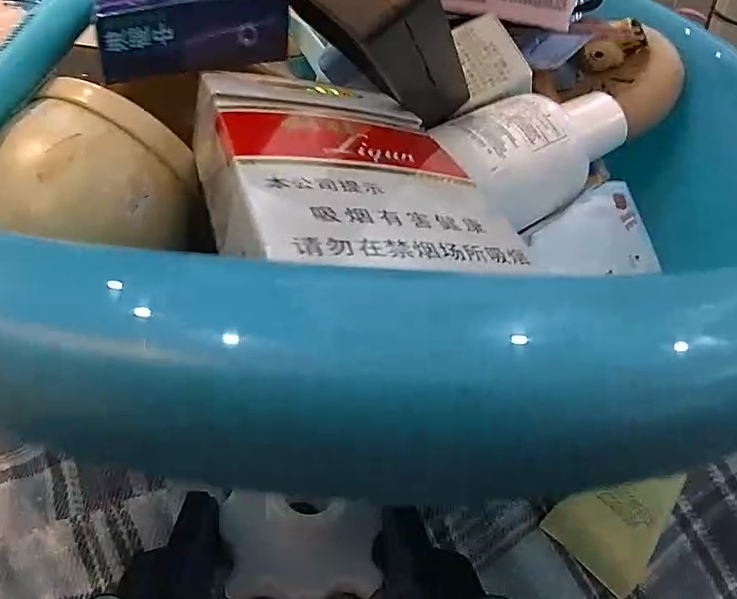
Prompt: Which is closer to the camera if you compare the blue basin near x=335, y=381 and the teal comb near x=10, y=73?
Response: blue basin

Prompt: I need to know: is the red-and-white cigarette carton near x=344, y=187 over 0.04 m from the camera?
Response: yes

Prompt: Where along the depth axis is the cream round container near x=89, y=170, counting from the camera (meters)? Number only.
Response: 0.11

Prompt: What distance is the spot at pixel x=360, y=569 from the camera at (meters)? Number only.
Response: 0.11

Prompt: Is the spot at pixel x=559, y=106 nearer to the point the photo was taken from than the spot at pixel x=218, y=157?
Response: no

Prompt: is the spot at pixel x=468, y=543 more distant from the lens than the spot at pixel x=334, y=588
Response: yes

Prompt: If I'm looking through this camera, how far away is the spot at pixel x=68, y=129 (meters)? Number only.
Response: 0.11

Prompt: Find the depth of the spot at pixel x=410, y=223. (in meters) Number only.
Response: 0.09

